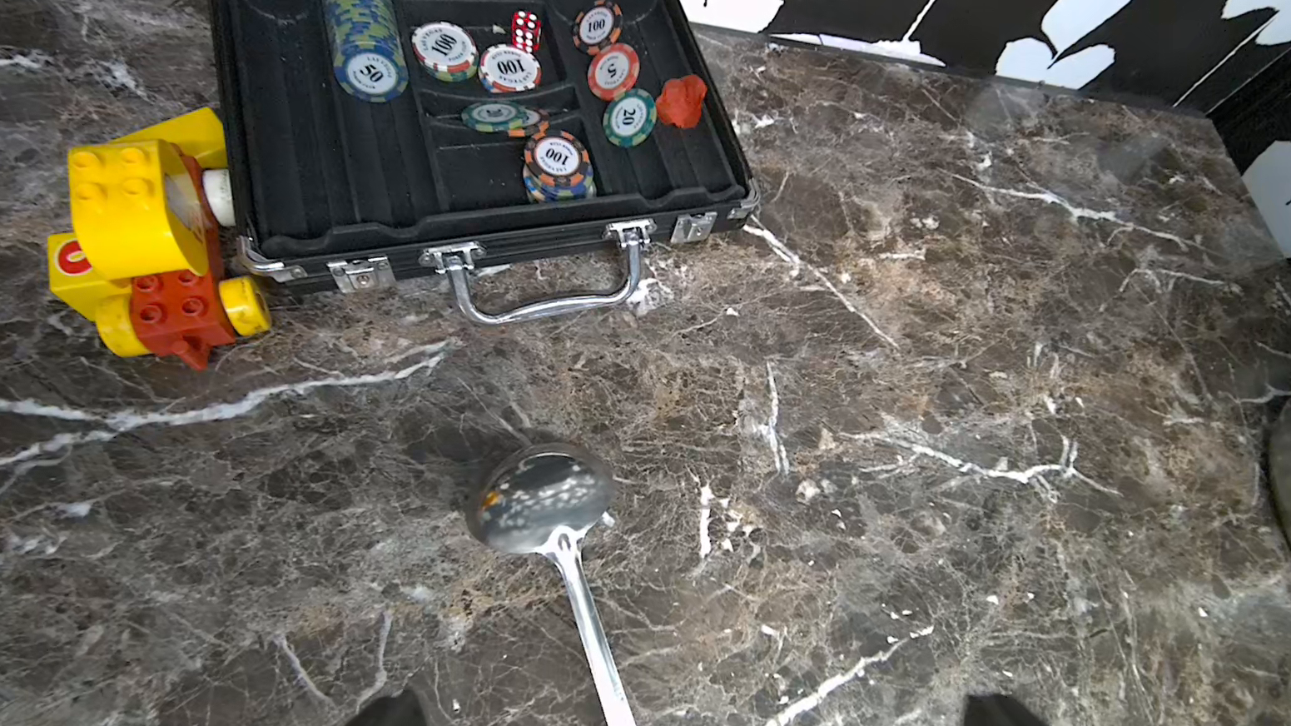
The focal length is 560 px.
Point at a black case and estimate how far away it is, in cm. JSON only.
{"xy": [375, 192], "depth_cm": 32.1}
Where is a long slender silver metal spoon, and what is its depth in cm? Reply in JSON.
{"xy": [542, 504], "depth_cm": 26.2}
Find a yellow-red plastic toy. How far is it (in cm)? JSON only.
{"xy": [136, 265], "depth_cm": 24.2}
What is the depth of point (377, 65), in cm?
33.2
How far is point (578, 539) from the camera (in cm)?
26.2
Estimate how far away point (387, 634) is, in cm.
26.5
